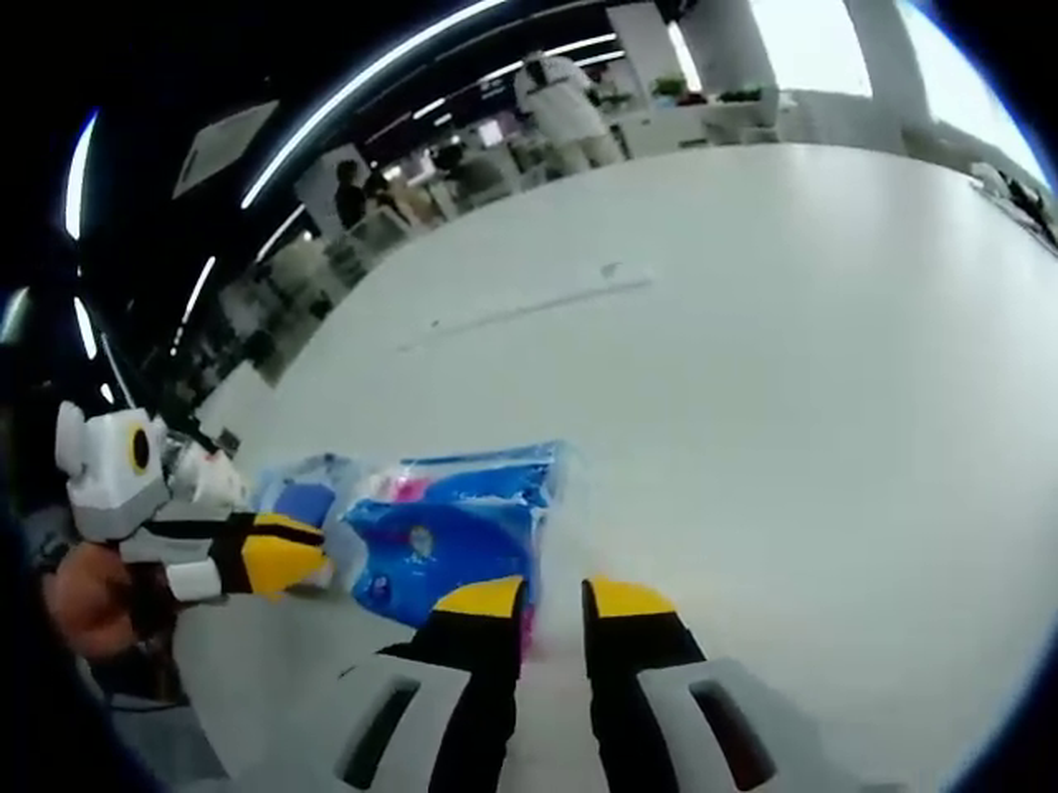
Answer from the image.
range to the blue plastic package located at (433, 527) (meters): 0.17
